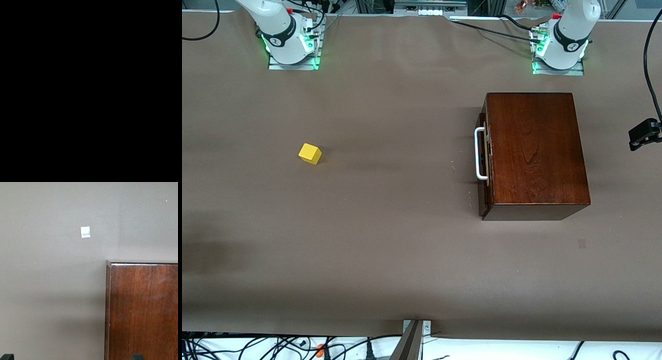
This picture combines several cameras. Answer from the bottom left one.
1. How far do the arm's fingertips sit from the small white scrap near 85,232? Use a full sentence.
Measured from the fingertips, the small white scrap near 85,232 is 43.8 centimetres away.
